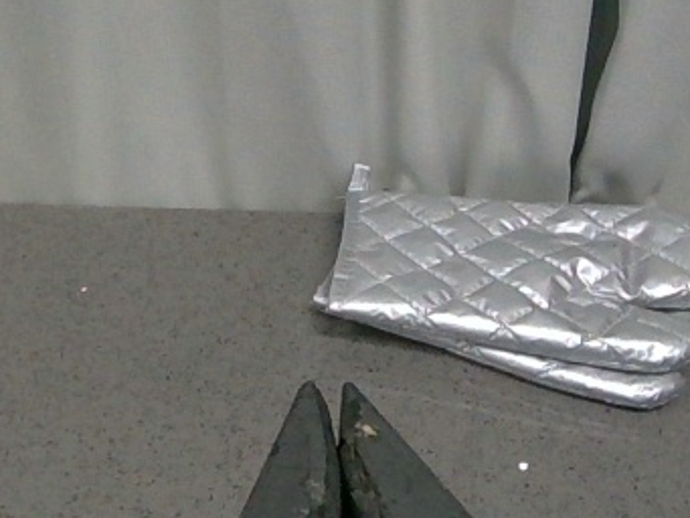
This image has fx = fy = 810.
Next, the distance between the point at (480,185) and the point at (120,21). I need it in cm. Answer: 28.4 centimetres
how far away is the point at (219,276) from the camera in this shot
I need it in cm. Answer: 56.4 centimetres
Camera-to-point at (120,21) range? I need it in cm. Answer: 52.9 centimetres
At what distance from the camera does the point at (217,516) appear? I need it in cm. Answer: 39.2 centimetres
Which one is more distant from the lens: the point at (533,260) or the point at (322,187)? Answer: The point at (322,187)
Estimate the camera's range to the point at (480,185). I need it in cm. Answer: 61.5 centimetres
